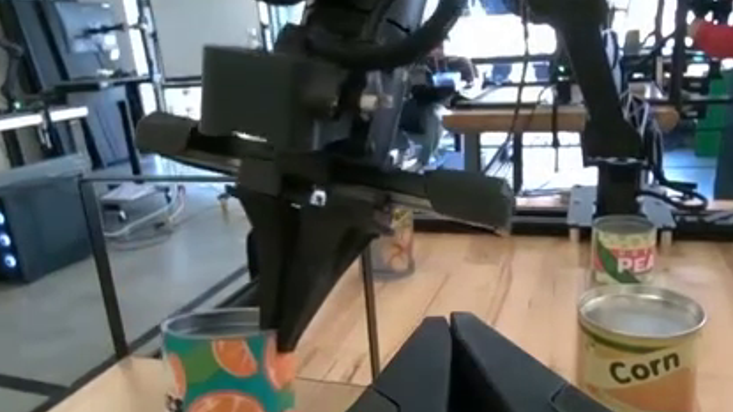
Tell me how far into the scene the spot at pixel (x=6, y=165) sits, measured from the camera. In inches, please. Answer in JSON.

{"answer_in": 146.9}

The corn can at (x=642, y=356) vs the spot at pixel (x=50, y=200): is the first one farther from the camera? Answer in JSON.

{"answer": false}

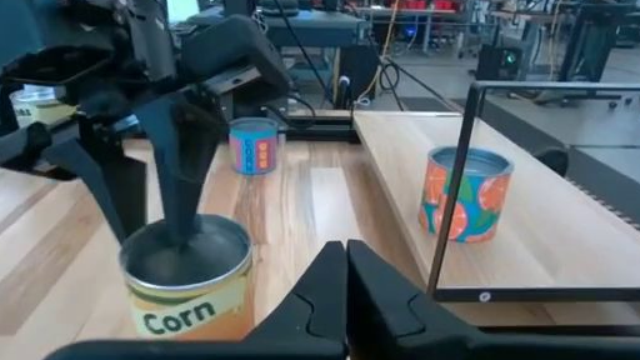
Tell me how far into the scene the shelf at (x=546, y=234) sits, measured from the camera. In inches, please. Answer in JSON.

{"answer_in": 14.0}

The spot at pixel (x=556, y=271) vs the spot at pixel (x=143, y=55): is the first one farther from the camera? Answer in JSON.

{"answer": true}

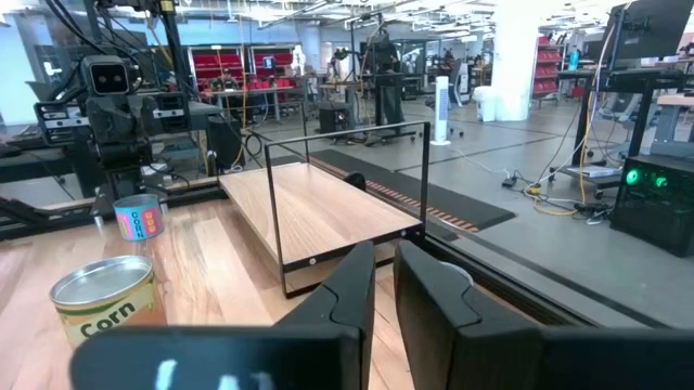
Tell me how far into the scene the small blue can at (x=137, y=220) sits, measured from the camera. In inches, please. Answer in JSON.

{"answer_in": 22.4}

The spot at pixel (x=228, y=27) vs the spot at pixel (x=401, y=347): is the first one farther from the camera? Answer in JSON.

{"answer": true}

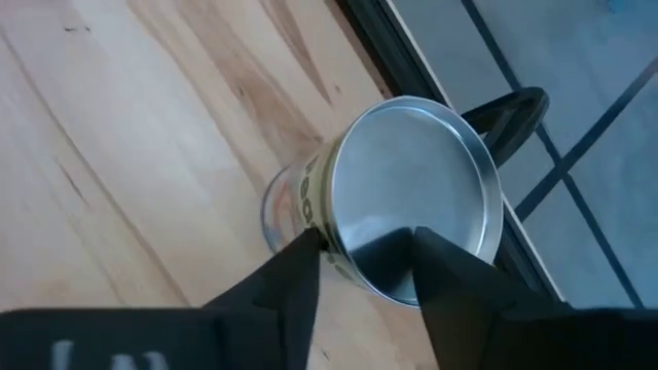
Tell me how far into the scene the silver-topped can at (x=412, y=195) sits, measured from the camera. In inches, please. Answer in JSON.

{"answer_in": 4.7}

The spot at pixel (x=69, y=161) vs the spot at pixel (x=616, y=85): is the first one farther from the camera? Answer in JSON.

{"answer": false}

